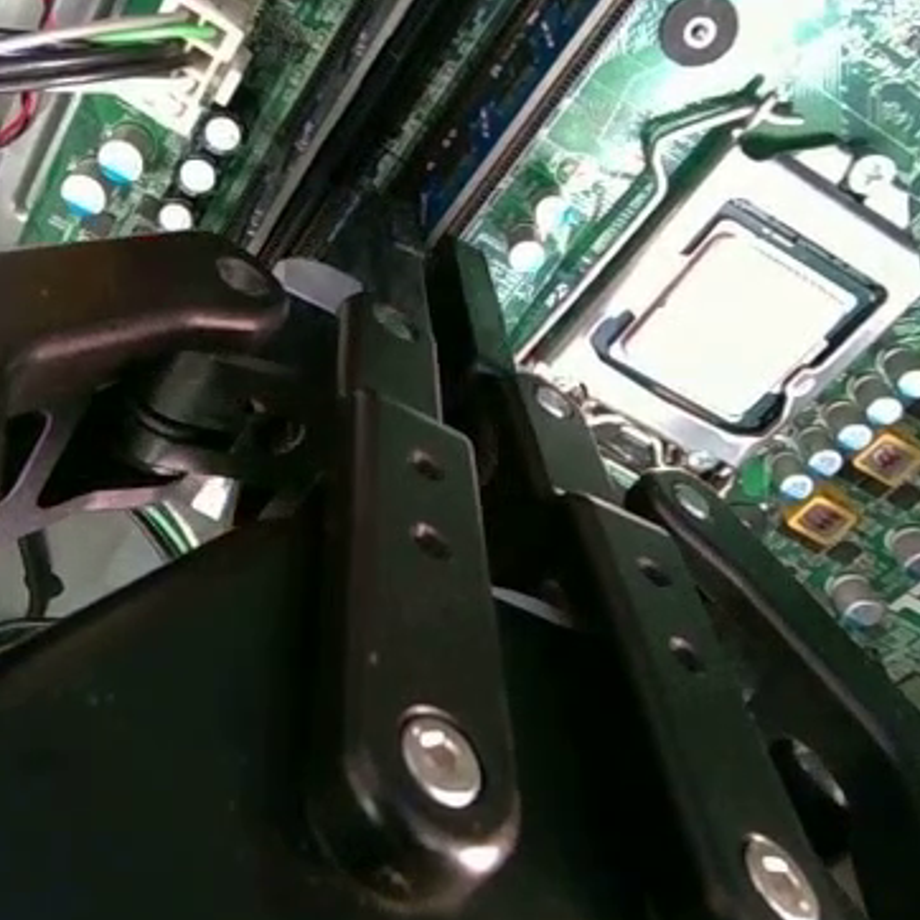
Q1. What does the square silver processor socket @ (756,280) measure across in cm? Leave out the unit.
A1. 5.5

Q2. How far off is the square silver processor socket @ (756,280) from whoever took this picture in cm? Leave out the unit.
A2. 17.4

